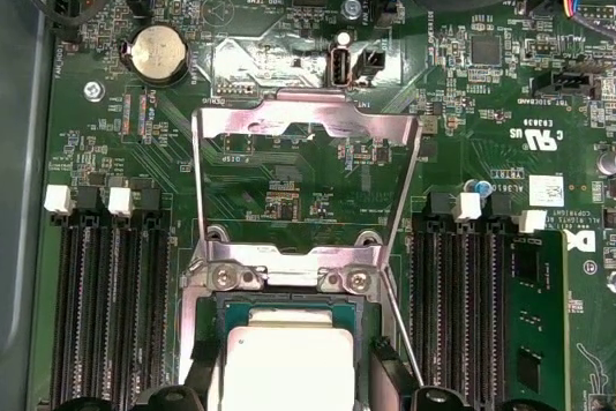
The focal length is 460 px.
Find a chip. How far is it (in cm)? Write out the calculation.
Pixel: (485, 45)
Opposite edges: (471, 50), (500, 50)
Apparent span = 500 − 471 = 29 px
Actual span ≈ 1.1 cm
Depth = focal length × actual span ÷ apparent span = 460 × 1.1 ÷ 29 = 17.4 cm
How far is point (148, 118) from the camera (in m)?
0.17
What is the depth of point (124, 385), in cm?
15.7
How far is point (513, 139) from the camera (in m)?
0.17
